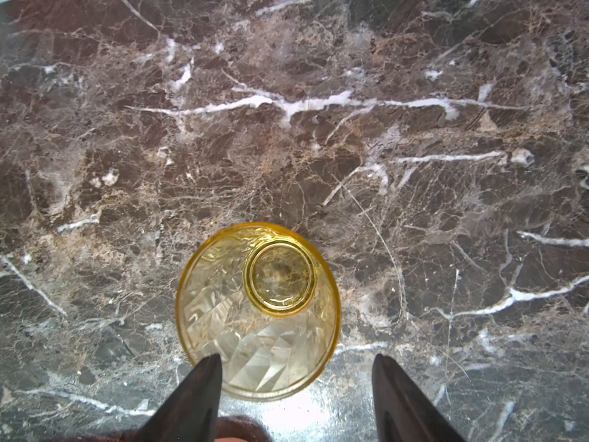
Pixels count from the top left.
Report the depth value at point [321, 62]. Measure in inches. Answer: 8 in
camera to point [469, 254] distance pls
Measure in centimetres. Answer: 20 cm
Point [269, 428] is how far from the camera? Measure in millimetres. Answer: 211 mm
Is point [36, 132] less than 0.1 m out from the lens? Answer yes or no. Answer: no
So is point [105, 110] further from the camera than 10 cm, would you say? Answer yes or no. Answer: yes
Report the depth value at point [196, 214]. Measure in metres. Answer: 0.22 m
